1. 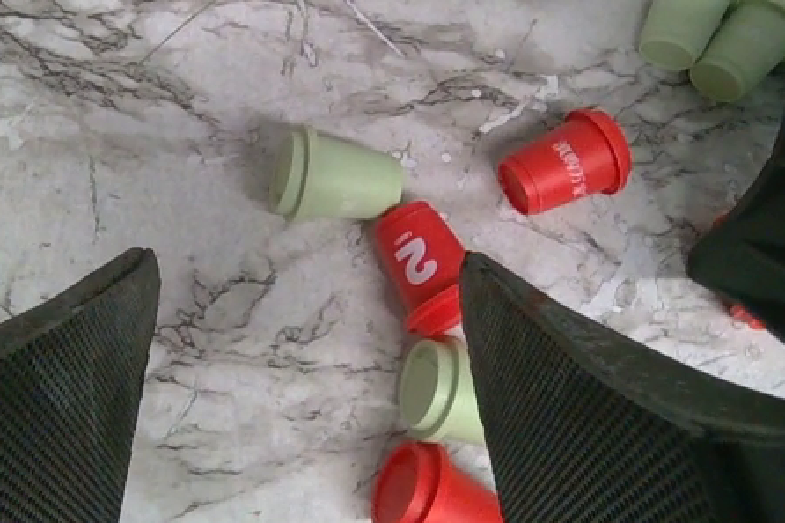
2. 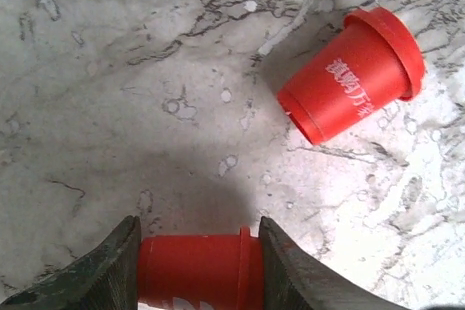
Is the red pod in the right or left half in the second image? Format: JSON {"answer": "right"}
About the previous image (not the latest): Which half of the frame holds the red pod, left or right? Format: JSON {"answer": "right"}
